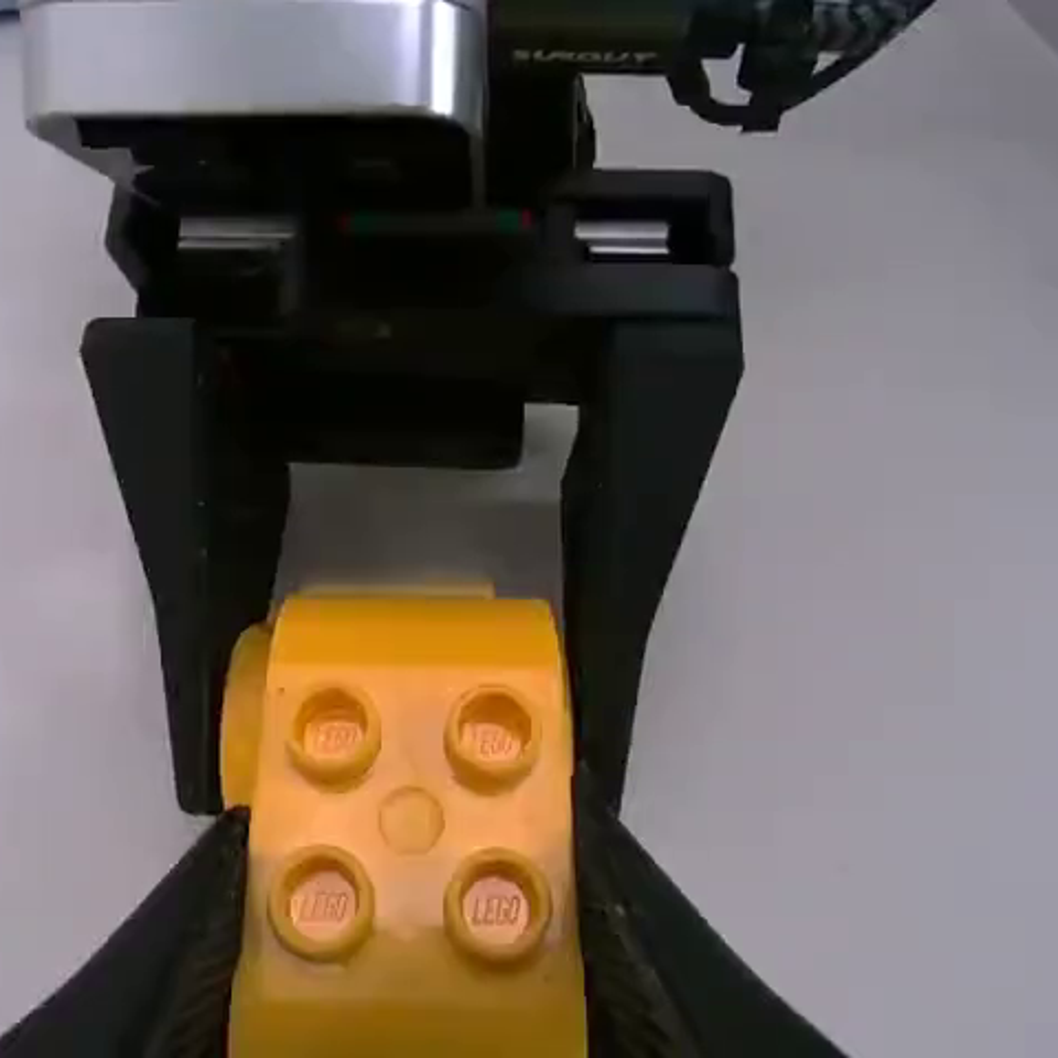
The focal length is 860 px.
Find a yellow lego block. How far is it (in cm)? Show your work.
Position in the image: (415, 968)
Endpoints: (252, 824), (572, 821)
Apparent span = sqrt((572 - 252)^2 + (824 - 821)^2) = 320 px
Actual span: about 3.1 cm
Distance from the camera = focal length * actual span / apparent span = 860 * 3.1 / 320 = 8.3 cm
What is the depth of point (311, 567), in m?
0.192
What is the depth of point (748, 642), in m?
0.179
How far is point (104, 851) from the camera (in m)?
0.154
